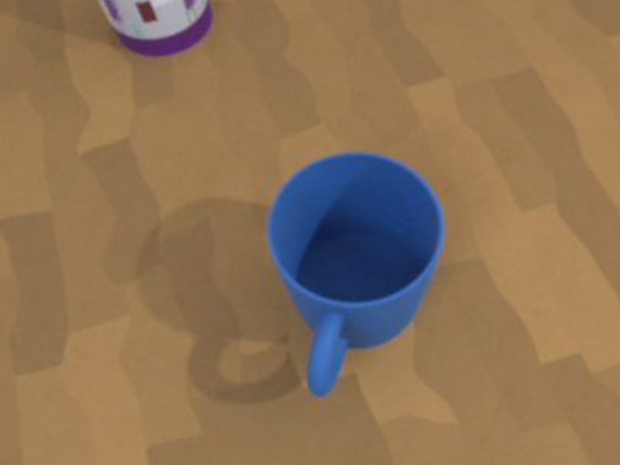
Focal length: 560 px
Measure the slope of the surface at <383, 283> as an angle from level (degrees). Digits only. 0
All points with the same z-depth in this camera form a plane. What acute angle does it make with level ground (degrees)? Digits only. 29
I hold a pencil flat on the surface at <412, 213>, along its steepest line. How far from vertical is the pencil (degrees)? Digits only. 3
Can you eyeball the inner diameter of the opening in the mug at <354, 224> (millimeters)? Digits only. 71
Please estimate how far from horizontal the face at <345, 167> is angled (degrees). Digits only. 89
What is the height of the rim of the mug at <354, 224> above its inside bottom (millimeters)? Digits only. 67
